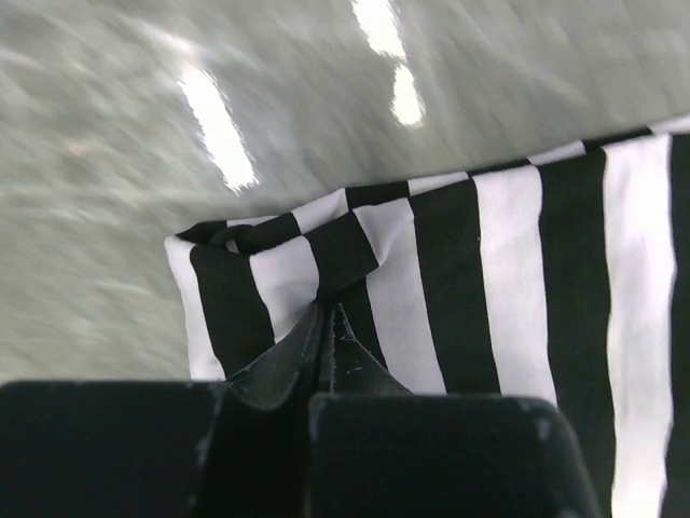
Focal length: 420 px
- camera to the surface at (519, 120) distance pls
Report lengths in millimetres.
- 135 millimetres.
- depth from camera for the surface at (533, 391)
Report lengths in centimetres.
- 16.8 centimetres.
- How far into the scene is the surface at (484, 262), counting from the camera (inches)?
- 5.9 inches.
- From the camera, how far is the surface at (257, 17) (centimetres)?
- 12.3 centimetres.
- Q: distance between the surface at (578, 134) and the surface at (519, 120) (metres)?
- 0.021 metres.
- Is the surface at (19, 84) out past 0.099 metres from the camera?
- Yep.
